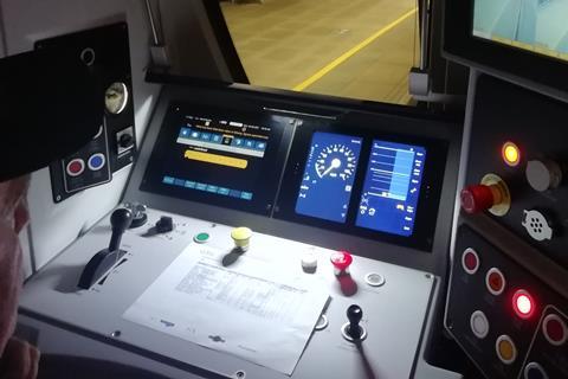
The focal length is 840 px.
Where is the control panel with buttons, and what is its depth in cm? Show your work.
Pixel: (114, 115)
Endpoints: (92, 186), (111, 25)
Span in the image = √((111 - 92)² + (186 - 25)²) = 162 px
Real span ≈ 29.9 cm
Distance = focal length · real span / span in the image = 840 · 29.9 / 162 = 155.0 cm
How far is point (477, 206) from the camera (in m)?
1.19
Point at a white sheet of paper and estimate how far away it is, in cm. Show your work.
Pixel: (234, 306)
Endpoints: (144, 291), (315, 320)
Span in the image = √((315 - 144)² + (320 - 291)²) = 173 px
Real span ≈ 28.2 cm
Distance = focal length · real span / span in the image = 840 · 28.2 / 173 = 136.9 cm
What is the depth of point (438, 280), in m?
1.42
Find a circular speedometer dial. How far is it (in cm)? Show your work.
Pixel: (336, 161)
Endpoints: (315, 164), (355, 160)
Span in the image = √((355 - 315)² + (164 - 160)²) = 40 px
Real span ≈ 7.3 cm
Distance = focal length · real span / span in the image = 840 · 7.3 / 40 = 153.3 cm
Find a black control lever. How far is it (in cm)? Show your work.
Pixel: (108, 252)
Endpoints: (85, 288), (129, 211)
Span in the image = √((129 - 85)² + (288 - 211)²) = 89 px
Real span ≈ 15.3 cm
Distance = focal length · real span / span in the image = 840 · 15.3 / 89 = 144.4 cm
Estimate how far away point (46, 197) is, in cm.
144.9
